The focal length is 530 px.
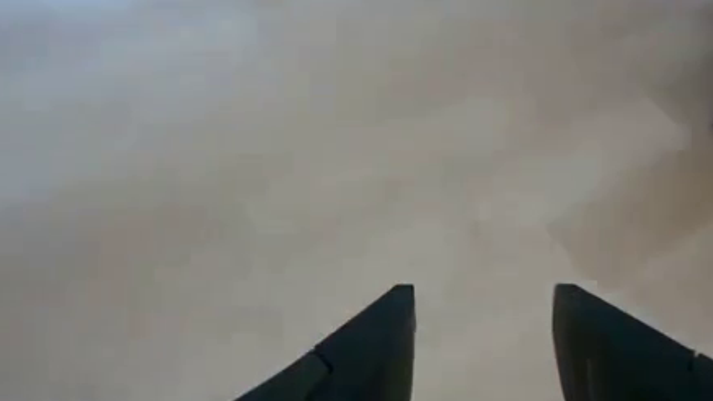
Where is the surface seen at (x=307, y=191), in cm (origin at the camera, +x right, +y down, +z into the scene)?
(-2.7, -0.5, 31.1)

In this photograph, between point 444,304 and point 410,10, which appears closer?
point 444,304

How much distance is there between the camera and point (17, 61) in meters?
0.372

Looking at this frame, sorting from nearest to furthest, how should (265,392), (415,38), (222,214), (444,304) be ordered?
(265,392)
(444,304)
(222,214)
(415,38)

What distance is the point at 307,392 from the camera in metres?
0.063

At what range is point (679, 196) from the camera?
0.306 metres

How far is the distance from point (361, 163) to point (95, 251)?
15.0 centimetres

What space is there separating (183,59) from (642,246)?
0.317m

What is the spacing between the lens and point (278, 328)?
0.867 ft

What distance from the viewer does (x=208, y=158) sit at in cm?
32.6

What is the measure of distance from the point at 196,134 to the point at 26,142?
0.313 ft

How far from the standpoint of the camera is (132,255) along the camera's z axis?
0.289 metres

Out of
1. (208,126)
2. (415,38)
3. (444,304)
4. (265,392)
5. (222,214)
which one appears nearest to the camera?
(265,392)

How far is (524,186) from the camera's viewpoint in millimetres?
312

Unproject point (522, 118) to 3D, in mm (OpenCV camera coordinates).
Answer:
(111, -55, 344)

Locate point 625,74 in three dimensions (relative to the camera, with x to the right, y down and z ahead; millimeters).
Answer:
(198, -93, 369)

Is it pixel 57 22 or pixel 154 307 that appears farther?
pixel 57 22

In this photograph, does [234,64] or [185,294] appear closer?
[185,294]

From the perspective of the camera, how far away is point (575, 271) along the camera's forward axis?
27.8 cm

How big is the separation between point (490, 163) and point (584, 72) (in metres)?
0.118

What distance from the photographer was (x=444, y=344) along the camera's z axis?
10.14 inches

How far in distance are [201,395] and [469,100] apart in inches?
9.40

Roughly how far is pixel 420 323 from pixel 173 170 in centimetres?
16.8
